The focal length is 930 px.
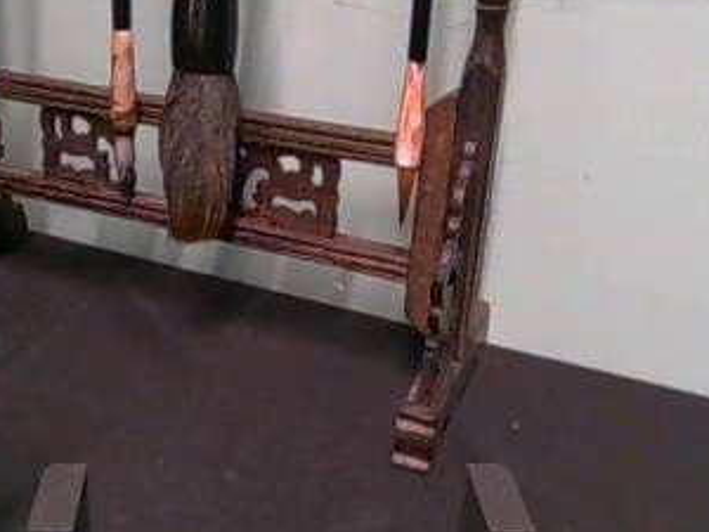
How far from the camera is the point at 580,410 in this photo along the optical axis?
0.38 meters

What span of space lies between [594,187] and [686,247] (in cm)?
4.1

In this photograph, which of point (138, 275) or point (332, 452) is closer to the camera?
point (332, 452)

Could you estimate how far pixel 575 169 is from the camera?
15.09 inches

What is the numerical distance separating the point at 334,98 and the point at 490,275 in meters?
0.10

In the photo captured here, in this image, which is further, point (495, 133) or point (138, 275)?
point (138, 275)

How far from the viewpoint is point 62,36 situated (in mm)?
452

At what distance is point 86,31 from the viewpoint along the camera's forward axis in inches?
17.55

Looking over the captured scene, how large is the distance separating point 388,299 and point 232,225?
0.307ft

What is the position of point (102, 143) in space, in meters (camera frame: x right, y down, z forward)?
(-0.111, -0.054, 0.397)

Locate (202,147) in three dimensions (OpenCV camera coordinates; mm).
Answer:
(-57, -44, 343)

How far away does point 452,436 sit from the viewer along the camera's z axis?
1.186ft

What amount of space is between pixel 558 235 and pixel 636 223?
31 mm

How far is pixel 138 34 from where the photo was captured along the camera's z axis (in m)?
0.43

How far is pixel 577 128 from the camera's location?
37.7 centimetres

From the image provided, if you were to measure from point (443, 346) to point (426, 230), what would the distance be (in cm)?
4.2

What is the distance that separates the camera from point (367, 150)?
348 millimetres

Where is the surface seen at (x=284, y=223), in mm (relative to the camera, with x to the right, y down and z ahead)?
(-29, -18, 378)

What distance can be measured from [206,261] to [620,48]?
22.0cm

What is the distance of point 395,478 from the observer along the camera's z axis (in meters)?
0.34
